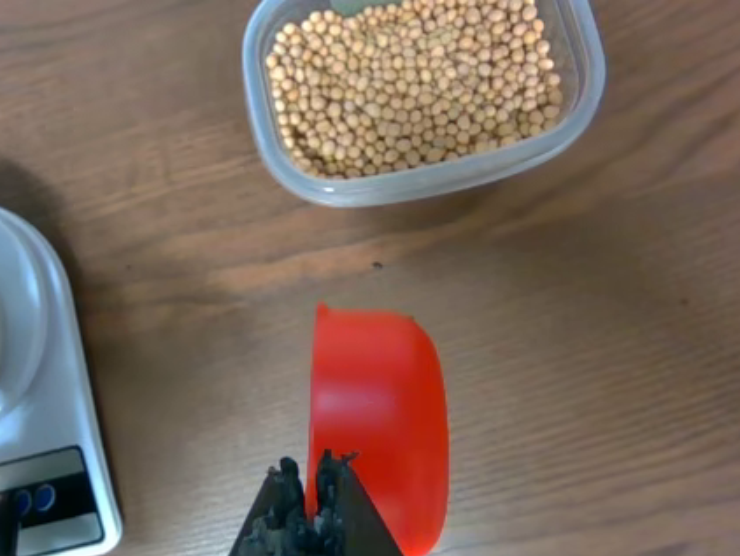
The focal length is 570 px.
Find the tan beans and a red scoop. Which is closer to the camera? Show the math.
Tan beans: at (414, 79), depth: about 27.9 cm
Red scoop: at (381, 430), depth: about 10.7 cm
Compare the depths: 10.7 < 27.9
Closer: red scoop
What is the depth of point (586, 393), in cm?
30.3
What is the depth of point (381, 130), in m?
0.278
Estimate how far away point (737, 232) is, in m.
0.304
